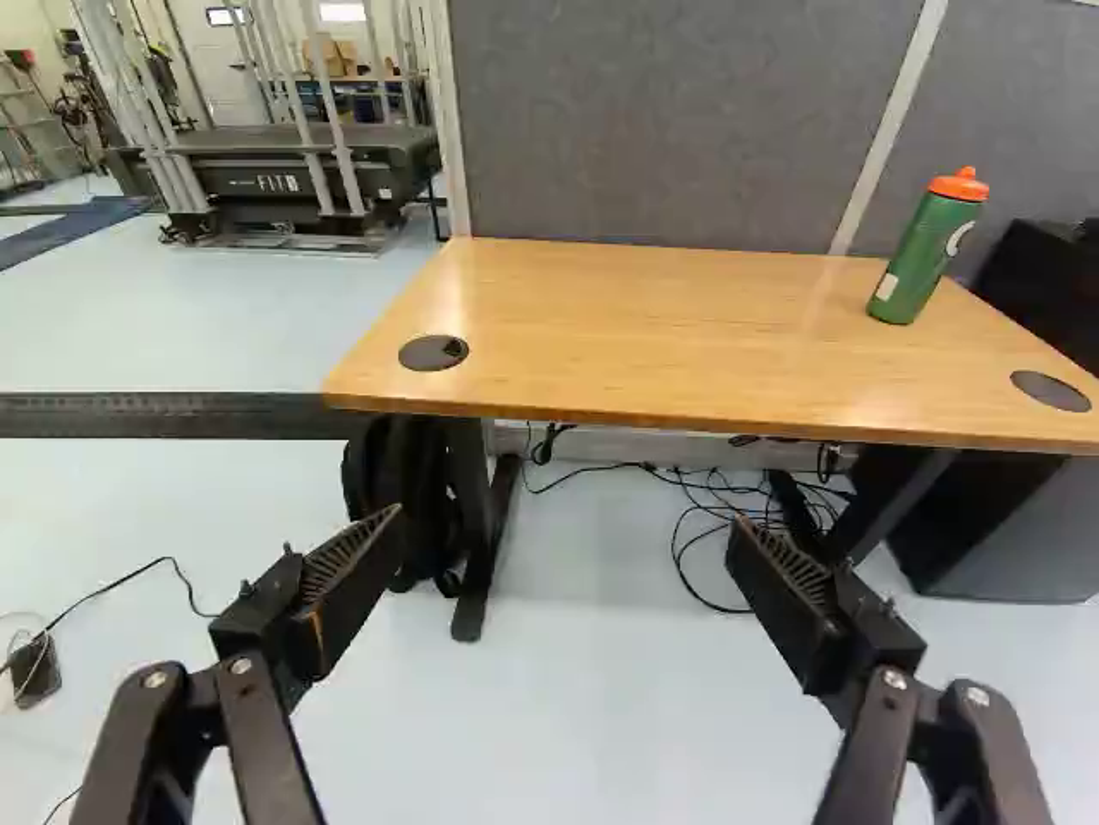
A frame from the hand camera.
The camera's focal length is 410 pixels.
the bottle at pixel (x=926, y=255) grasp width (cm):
7.4
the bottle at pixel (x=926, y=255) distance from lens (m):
0.579
